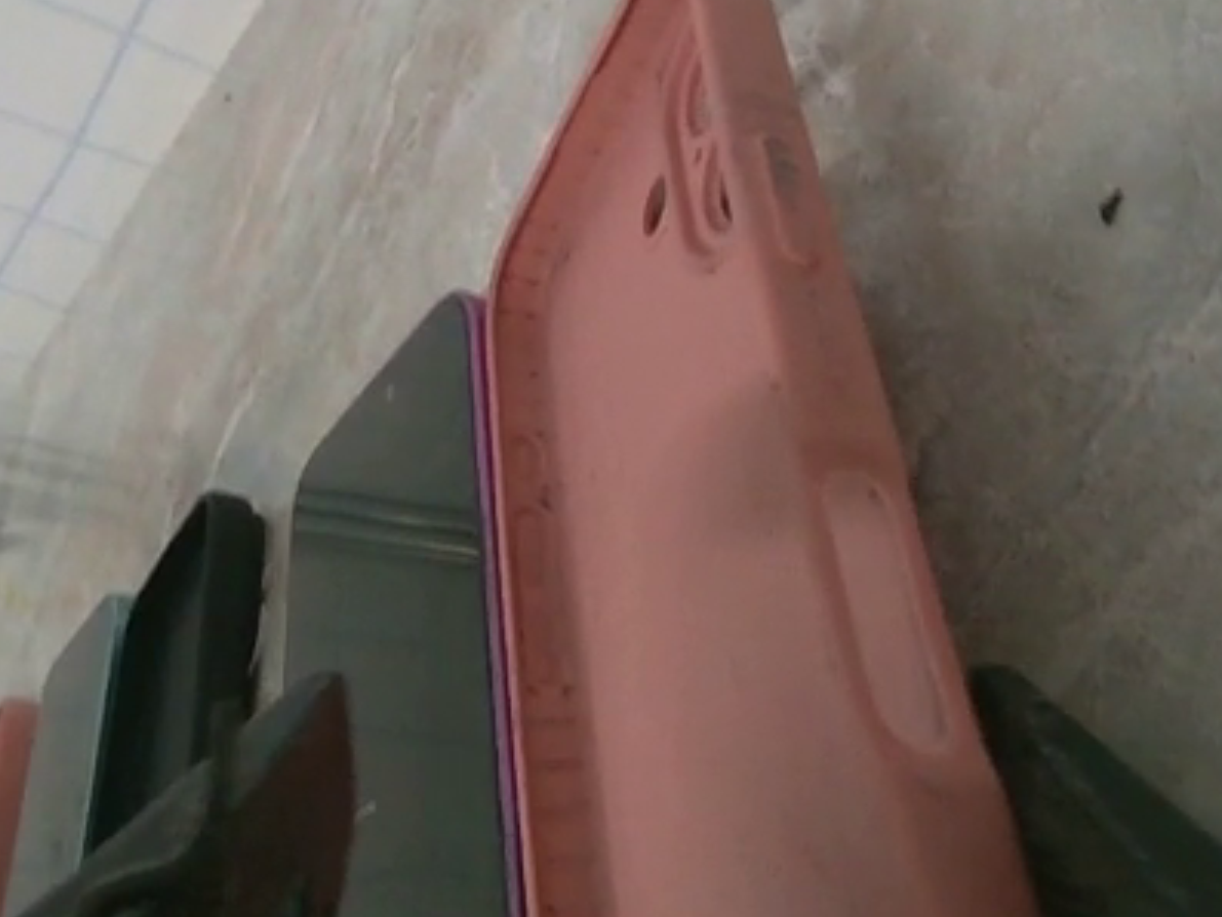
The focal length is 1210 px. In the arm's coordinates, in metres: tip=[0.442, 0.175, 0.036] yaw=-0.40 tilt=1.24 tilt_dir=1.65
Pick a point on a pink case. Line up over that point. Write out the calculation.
Pink case: pixel (767, 841)
Going straight down, the gripper lands at: (787, 756)
Gap right in the picture ≈ -0.006 m
Gap up in the picture ≈ -0.006 m
Picture right, in the arm's axes = (cos(yaw), sin(yaw)) = (cos(-0.40), sin(-0.40)) = (0.921, -0.389)
Picture up, in the arm's axes = (-sin(yaw), cos(yaw)) = (0.389, 0.921)
Move = gap right * picture right + gap up * picture up = -0.006 * (0.921, -0.389) + (-0.006) * (0.389, 0.921) = (-0.008, -0.003) m
Goal = tip + move = (0.442, 0.175) + (-0.008, -0.003) = (0.434, 0.172) m
Length of the move = sqrt((-0.008)^2 + (-0.003)^2) = 0.009 m
Already lined up (within 0.02 m)? 0.009 < 0.02, so yes
